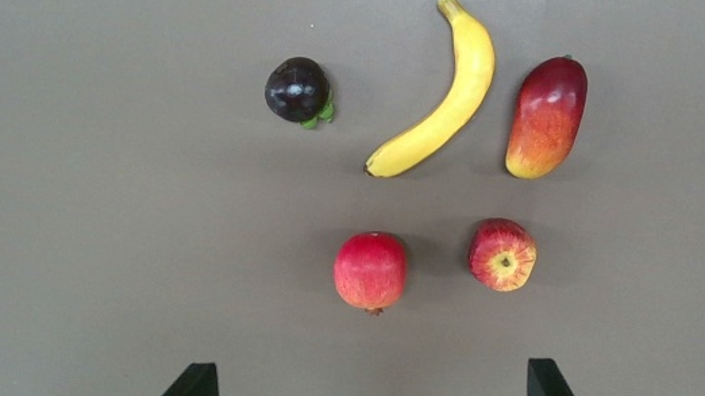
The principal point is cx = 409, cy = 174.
[request] Locate the apple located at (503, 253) relative to the gripper fingertips. Express the answer as x, y, z in m on the camera axes x right, y down, z forward.
[reply] (0.102, 0.015, 0.348)
[request] How is the banana positioned relative to the gripper's fingertips? Answer with x, y, z in m, where the camera axes are x right, y down, z forward.
[reply] (0.008, -0.087, 0.348)
